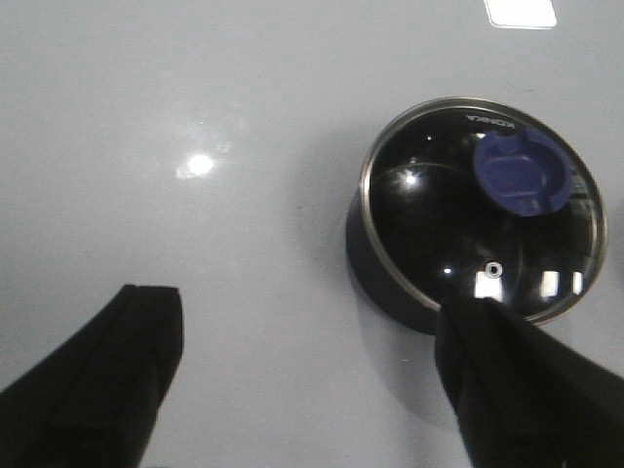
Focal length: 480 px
est. distance the surface at [114, 368] to the surface at [121, 232] = 326 mm
est. distance the surface at [34, 132] to the surface at [179, 167] = 124 mm
est. distance the surface at [503, 430] to the surface at [576, 409] = 11 mm
the surface at [114, 368] observed depth = 81 mm
sensor-to-surface at [503, 430] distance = 76 mm
farther from camera (the surface at [34, 132] vs the surface at [576, 409]) = The surface at [34, 132]
